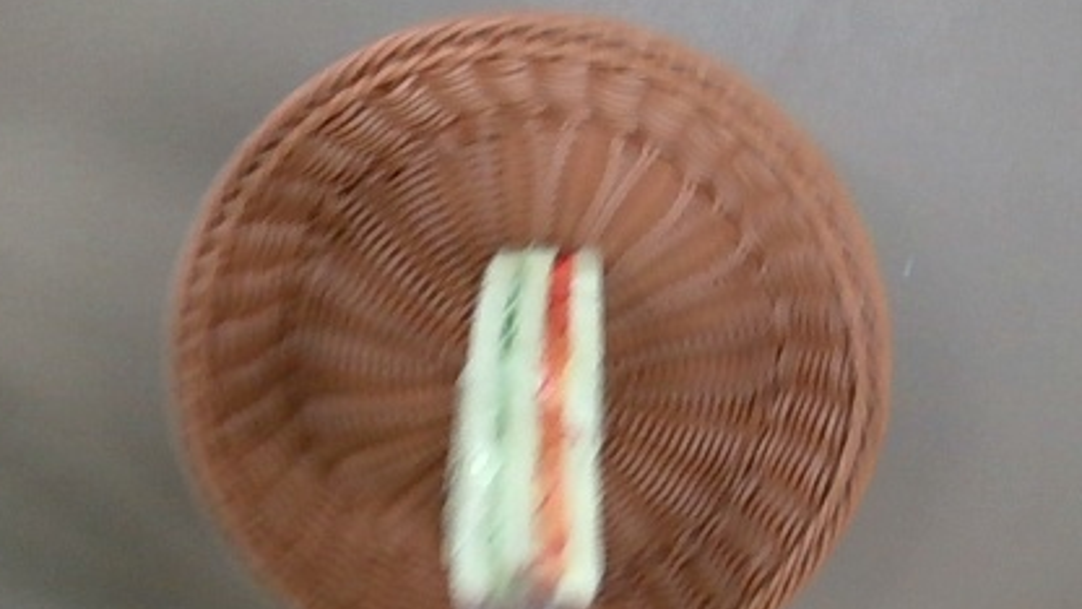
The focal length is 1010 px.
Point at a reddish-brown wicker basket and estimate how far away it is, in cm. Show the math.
Position in the image: (466, 141)
Opposite edges: (175, 357), (888, 357)
Size in the image = 888 - 175 = 713 px
True size: about 28.7 cm
Distance = focal length * true size / size in the image = 1010 * 28.7 / 713 = 40.7 cm
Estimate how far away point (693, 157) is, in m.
0.415
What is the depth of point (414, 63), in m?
0.378
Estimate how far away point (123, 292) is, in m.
0.465
